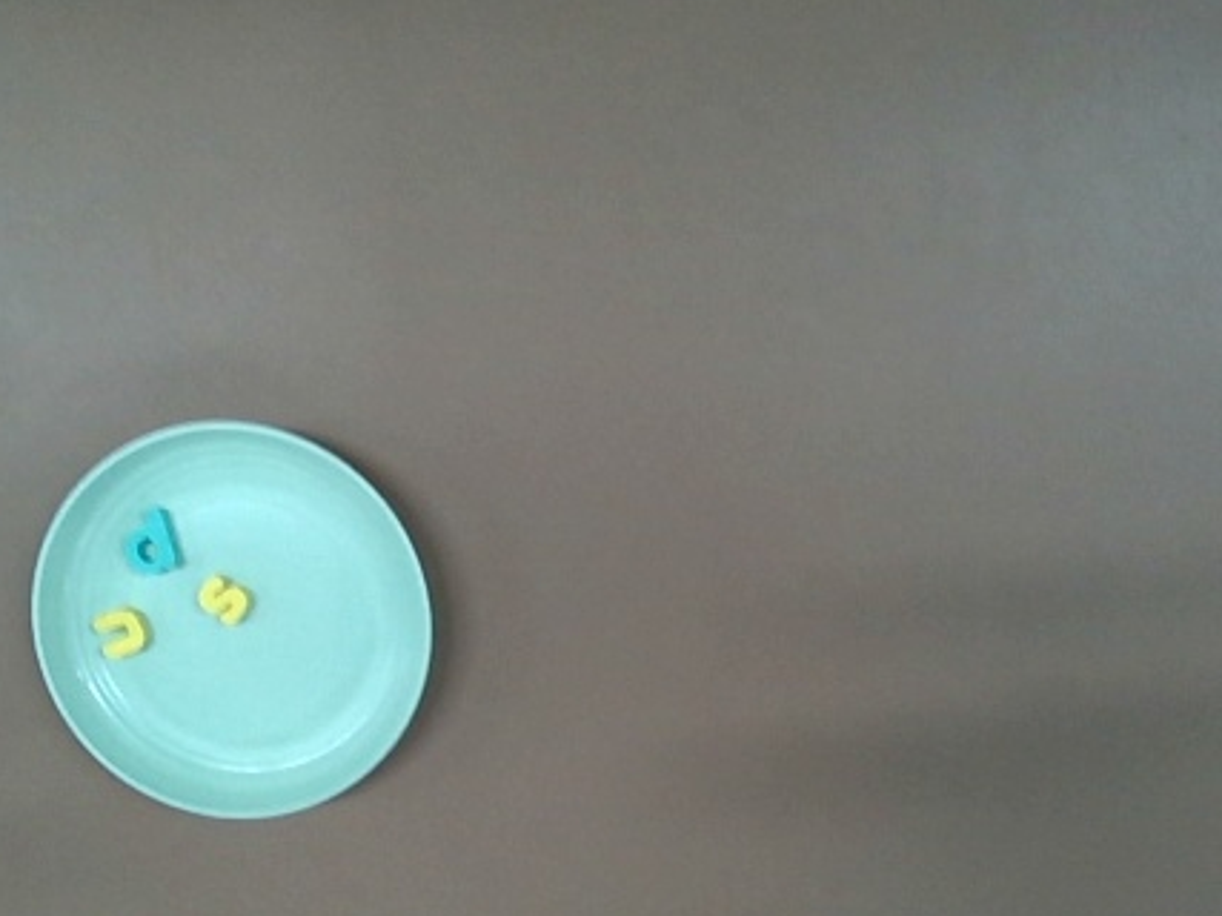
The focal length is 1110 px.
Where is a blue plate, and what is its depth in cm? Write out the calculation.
Pixel: (264, 717)
Opposite edges: (32, 619), (430, 619)
Apparent span = 430 - 32 = 398 px
True span ~ 19.9 cm
Depth = focal length * true span / apparent span = 1110 * 19.9 / 398 = 55.5 cm
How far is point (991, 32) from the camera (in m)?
0.505
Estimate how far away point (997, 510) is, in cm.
54.2
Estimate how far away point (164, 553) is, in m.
0.551
